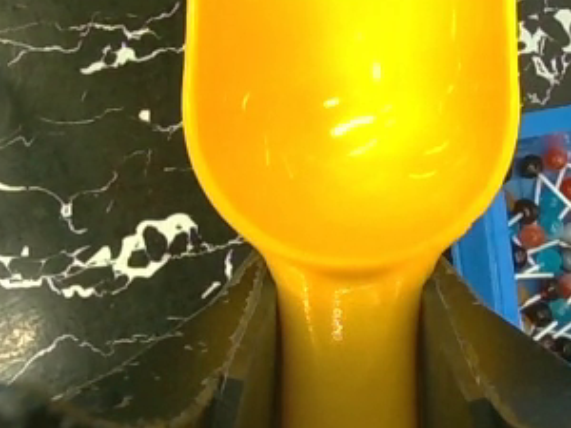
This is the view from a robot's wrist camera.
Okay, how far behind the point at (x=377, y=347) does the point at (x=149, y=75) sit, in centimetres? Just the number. 25.5
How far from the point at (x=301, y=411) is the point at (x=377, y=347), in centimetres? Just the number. 1.5
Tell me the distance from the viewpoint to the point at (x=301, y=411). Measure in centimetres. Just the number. 11.6
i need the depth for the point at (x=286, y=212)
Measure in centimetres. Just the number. 12.1
